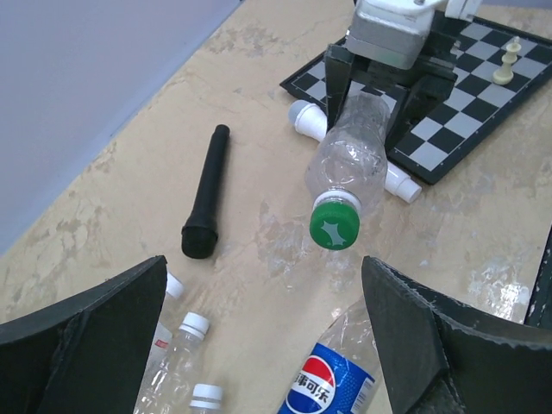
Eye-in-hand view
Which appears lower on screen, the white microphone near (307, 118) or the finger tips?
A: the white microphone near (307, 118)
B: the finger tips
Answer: B
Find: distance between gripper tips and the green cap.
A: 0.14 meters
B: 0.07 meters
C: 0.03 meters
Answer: B
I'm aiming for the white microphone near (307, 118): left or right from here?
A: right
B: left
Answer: A
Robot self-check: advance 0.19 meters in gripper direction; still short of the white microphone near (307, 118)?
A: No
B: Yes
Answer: B
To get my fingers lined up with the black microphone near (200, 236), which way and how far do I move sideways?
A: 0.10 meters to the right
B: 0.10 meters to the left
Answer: B
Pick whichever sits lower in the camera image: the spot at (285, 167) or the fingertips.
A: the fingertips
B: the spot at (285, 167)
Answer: A
